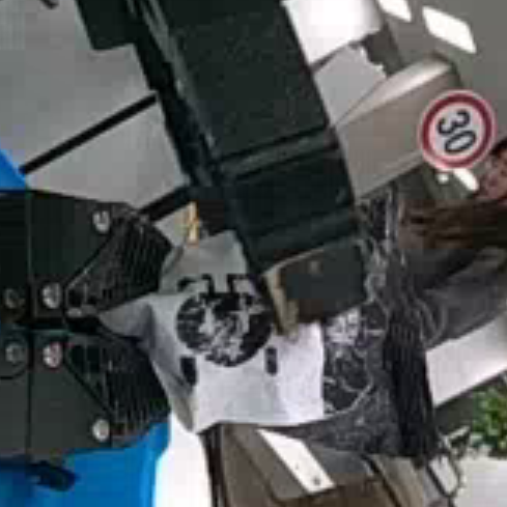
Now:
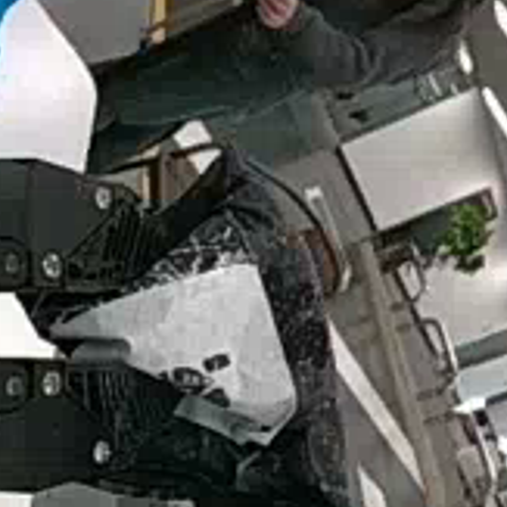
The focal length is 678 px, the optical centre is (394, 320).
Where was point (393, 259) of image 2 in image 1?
[424, 454]
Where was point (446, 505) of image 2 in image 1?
out of view
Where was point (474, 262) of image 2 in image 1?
out of view
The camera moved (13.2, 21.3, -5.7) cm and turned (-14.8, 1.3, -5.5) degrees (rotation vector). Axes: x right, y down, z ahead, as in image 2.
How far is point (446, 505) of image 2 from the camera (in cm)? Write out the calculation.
Match in image 1: out of view, so can't triangulate
Depth ≈ 667.7 cm
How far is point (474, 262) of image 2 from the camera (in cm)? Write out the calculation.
Match in image 1: out of view, so can't triangulate
Depth ≈ 840.7 cm
